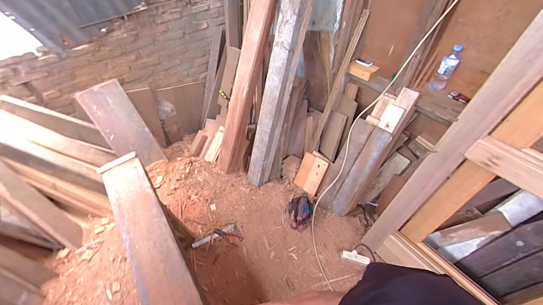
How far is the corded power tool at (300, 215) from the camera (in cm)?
157.2
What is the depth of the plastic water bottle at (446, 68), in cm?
119.6
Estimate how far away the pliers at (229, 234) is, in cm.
155.7
